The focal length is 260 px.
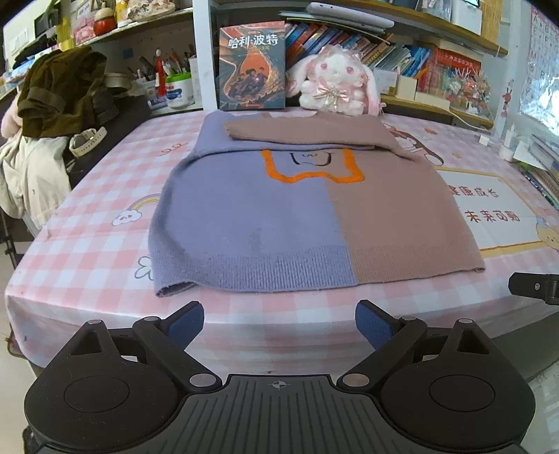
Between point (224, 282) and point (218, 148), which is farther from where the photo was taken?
point (218, 148)

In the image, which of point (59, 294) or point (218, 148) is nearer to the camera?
point (59, 294)

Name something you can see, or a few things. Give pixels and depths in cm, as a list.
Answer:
- mauve sleeve (307, 134): 40.1 cm
- plush rabbit (335, 82): 50.6 cm
- checked tablecloth (87, 251): 24.0 cm
- two-tone sweater (297, 217): 26.7 cm
- upright book (252, 66): 51.1 cm

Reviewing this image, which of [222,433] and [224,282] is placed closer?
[222,433]

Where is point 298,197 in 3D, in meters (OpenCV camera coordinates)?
(0.021, -0.049, 0.291)

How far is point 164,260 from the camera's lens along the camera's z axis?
0.692 feet

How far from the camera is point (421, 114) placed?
2.021 feet

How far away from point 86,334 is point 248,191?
248 mm

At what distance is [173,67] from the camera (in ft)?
2.092

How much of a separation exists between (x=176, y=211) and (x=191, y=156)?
0.427ft

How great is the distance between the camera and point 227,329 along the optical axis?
188 millimetres

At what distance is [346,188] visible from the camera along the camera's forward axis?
30.6 centimetres

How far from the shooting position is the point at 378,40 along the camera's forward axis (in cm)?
53.9

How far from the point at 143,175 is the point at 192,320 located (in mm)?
326

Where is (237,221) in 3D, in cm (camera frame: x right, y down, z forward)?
(-4.3, -1.9, 26.3)

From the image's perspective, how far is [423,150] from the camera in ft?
1.419

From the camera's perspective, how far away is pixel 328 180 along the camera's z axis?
0.312 m

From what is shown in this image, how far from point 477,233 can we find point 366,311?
9.88 inches
